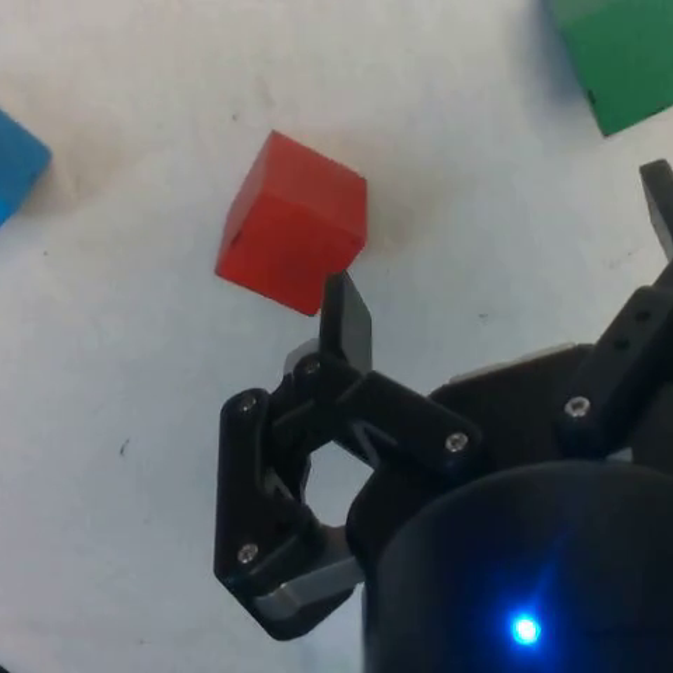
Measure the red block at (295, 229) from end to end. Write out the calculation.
Actual size ~ 6.7 cm
Endpoints: (263, 295), (331, 160)
Apparent size = sqrt((331 - 263)**2 + (295 - 160)**2) = 151 px
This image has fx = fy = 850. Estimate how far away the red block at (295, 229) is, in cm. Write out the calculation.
Distance from the camera = focal length * actual size / apparent size = 850 * 6.7 / 151 = 37.7 cm
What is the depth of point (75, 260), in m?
0.417
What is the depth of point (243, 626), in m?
0.634
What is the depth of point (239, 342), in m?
0.452
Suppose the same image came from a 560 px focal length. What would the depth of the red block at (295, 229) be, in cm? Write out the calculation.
Distance from the camera = focal length * actual size / apparent size = 560 * 6.7 / 151 = 24.8 cm
